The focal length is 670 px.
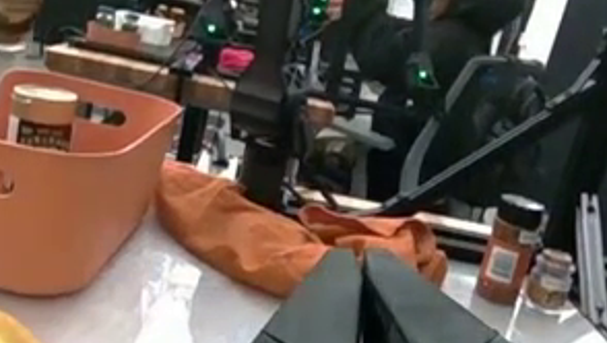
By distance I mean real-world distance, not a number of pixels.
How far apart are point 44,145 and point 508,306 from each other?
18.65 inches

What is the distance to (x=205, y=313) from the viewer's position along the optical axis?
1.750ft

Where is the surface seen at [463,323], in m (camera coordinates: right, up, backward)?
(0.019, -0.018, -0.078)

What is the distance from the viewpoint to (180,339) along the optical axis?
487 millimetres

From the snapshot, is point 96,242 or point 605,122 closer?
point 96,242

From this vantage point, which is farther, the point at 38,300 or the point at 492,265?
the point at 492,265

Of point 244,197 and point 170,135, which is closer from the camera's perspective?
point 170,135

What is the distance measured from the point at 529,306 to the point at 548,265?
0.160 ft

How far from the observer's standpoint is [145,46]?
2.050 meters

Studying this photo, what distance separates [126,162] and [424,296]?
450 mm

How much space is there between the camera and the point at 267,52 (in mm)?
715

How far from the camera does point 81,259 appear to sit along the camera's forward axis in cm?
50.3

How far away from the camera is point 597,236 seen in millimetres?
767

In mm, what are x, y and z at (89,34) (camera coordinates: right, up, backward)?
(-641, 412, -2001)

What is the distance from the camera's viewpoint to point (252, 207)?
2.320 feet

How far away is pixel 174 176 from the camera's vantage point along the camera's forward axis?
0.721 meters

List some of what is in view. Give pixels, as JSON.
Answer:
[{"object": "table", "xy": [236, 339]}]

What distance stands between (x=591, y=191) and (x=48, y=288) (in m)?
0.600
